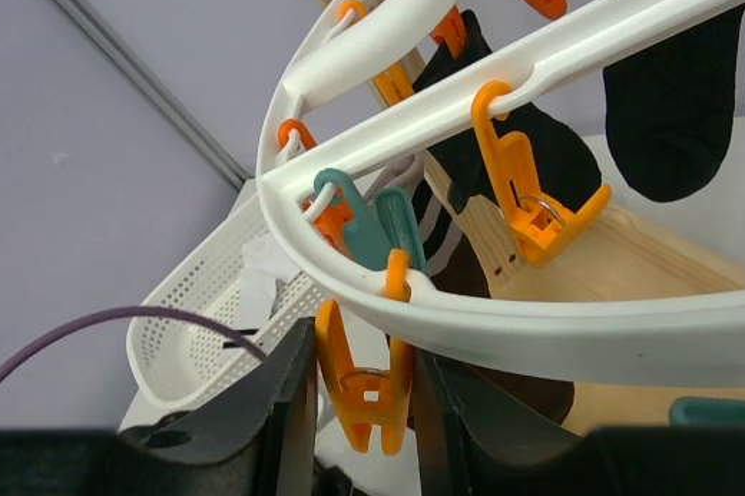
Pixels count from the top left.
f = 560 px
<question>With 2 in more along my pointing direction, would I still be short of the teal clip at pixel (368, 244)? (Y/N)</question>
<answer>N</answer>
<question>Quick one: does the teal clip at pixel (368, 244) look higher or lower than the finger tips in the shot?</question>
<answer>higher</answer>
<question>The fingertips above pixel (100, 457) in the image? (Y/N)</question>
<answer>Y</answer>
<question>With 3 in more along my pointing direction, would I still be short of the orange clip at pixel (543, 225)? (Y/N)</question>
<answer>N</answer>
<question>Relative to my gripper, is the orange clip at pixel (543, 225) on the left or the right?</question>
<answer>right</answer>
